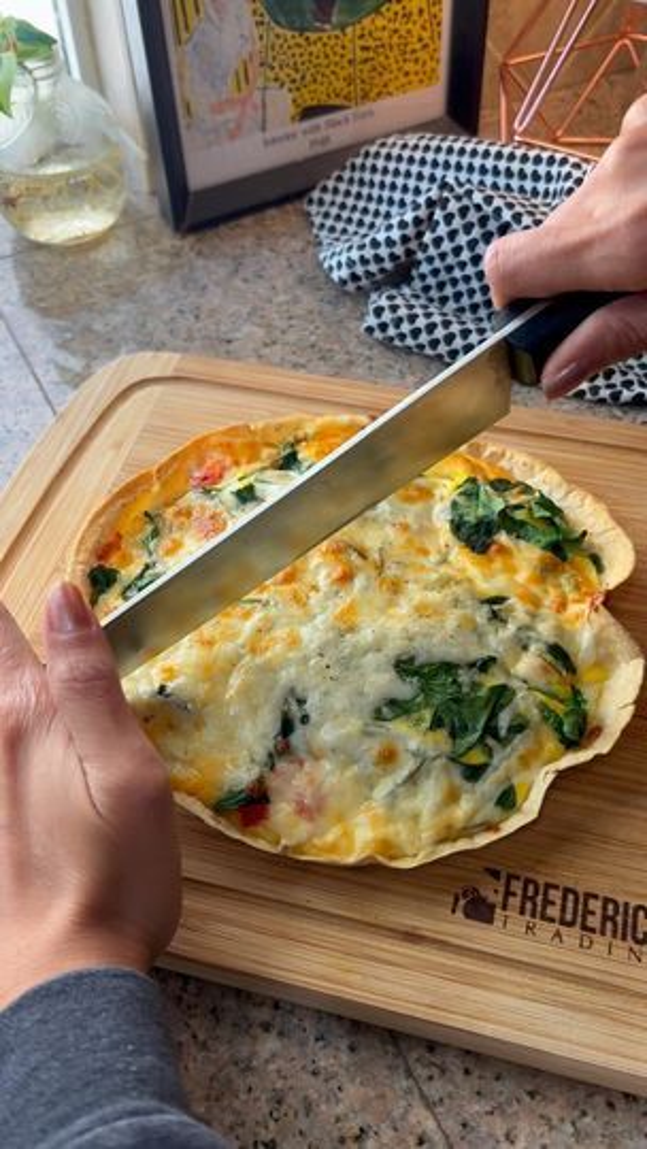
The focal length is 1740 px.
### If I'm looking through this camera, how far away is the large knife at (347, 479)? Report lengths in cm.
Maybe 80.6 cm.

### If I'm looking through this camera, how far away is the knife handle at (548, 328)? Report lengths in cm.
Maybe 79.0 cm.

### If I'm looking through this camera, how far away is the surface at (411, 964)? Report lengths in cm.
Maybe 75.8 cm.

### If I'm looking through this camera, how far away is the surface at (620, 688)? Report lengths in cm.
Maybe 83.1 cm.

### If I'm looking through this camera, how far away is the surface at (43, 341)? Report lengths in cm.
Maybe 111.5 cm.

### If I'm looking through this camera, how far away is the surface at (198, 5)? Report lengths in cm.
Maybe 104.8 cm.

